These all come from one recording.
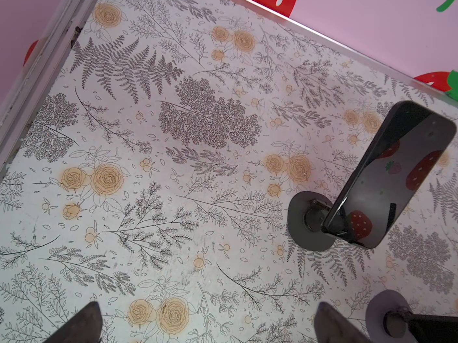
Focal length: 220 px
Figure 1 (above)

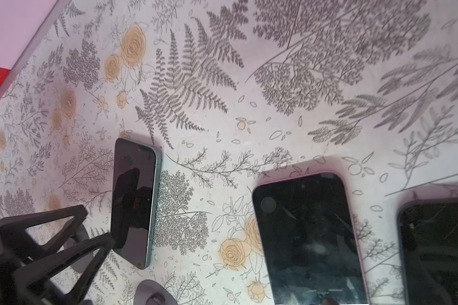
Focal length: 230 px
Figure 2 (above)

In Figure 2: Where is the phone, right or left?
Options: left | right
left
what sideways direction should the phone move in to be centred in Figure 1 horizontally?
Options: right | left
left
